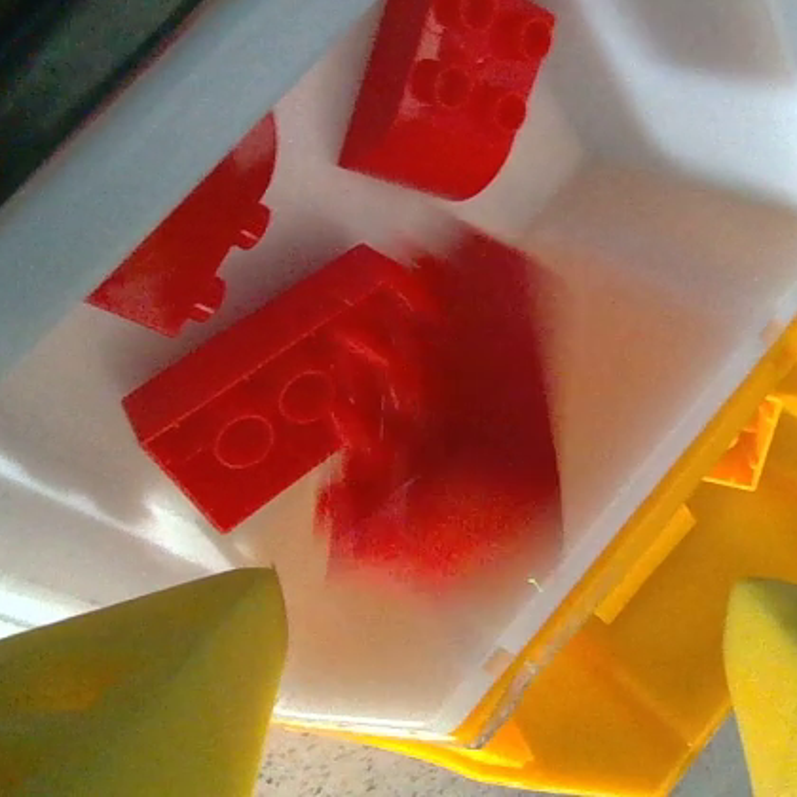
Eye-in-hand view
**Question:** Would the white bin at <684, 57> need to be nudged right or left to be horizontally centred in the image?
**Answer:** Left

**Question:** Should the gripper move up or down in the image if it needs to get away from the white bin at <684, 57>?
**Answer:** Down

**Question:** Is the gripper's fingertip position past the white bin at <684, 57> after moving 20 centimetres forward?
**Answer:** Yes

